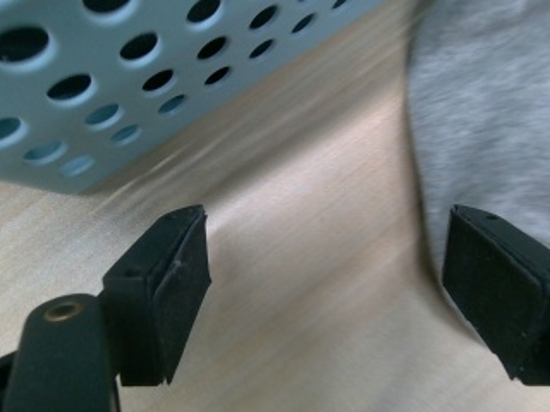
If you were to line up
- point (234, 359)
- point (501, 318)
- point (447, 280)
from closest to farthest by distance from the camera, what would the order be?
point (501, 318) < point (447, 280) < point (234, 359)

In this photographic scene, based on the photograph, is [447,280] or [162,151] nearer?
[447,280]

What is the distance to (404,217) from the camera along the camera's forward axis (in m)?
0.128

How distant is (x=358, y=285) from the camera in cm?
12.4

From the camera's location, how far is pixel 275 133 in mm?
129

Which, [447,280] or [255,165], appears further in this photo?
[255,165]

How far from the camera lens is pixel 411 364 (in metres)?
0.122

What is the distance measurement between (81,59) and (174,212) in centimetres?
3.9

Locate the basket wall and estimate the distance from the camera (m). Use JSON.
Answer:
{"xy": [97, 78], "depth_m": 0.076}

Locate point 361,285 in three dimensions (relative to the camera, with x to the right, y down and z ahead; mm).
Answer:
(29, 27, 124)

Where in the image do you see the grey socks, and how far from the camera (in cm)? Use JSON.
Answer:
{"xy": [545, 110], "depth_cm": 13.7}

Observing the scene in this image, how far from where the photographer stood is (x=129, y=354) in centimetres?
6.9

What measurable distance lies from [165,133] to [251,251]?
0.153 feet

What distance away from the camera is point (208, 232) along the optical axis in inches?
4.87

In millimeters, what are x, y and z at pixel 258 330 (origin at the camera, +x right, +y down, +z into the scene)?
(-5, 40, 121)

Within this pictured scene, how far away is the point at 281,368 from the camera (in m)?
0.120

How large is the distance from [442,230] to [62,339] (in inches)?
4.56

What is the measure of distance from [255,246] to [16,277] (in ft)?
0.245

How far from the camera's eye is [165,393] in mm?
118
